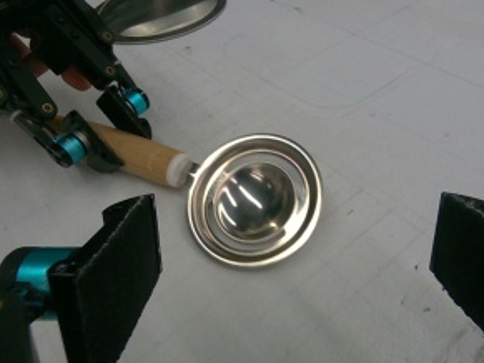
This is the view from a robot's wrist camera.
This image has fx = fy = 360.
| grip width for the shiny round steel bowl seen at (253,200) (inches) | 2.8 |
